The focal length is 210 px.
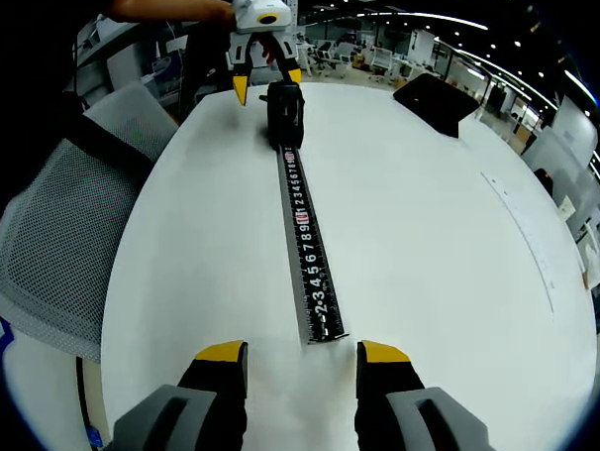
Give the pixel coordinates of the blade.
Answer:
(304, 229)

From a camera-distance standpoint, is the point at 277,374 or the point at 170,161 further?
the point at 170,161

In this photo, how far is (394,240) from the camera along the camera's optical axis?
184 millimetres

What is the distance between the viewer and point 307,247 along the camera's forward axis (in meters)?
0.167

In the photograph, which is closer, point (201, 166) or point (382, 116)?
point (201, 166)

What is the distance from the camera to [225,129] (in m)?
0.314

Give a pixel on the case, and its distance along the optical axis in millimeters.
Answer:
(283, 113), 232 millimeters

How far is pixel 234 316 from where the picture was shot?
0.138 metres

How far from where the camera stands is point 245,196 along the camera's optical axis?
0.212 meters

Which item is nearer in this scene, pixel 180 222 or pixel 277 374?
pixel 277 374

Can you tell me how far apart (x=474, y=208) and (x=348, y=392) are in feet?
0.931

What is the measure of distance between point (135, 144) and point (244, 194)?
0.234 metres

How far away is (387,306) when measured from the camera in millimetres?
145

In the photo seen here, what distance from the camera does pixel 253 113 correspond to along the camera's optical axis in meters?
0.354

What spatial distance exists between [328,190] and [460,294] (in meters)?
0.175

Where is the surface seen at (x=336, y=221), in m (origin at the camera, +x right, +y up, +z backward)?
(0.034, 0.004, -0.194)

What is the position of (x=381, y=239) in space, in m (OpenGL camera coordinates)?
(0.076, -0.012, -0.184)

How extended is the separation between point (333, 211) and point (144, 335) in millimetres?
207

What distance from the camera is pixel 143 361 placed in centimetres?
10.4
